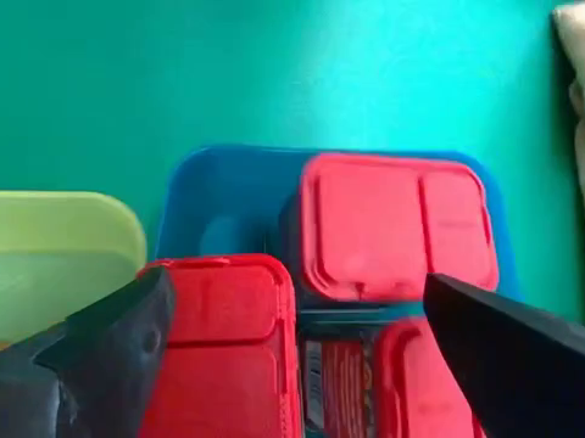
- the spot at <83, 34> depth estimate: 7.2 in
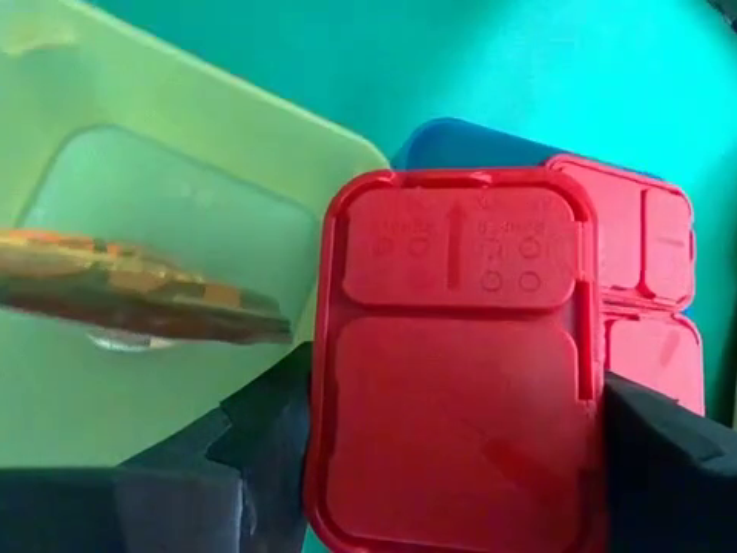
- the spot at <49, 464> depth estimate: 7.0 in
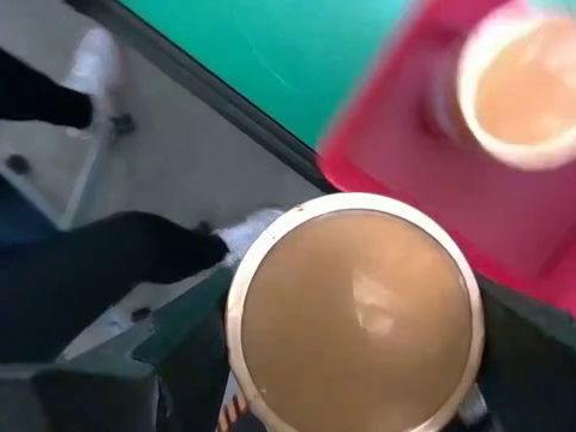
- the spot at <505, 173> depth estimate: 10.4 in
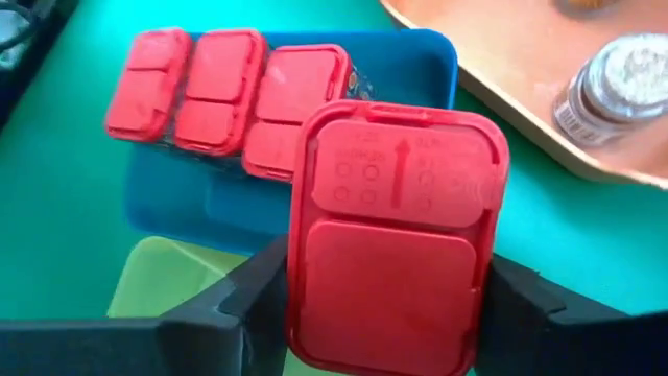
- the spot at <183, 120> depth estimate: 6.3 in
